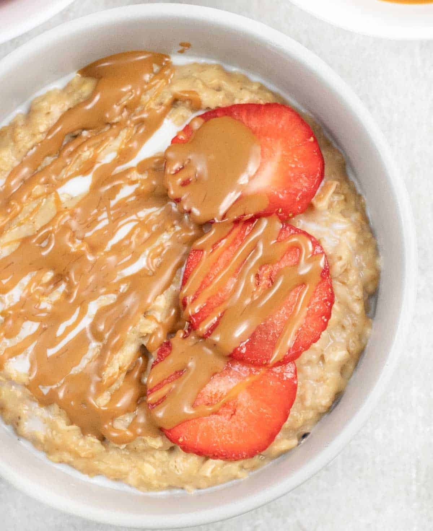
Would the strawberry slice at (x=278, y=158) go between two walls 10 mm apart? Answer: No.
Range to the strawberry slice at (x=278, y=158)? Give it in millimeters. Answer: 254 mm.
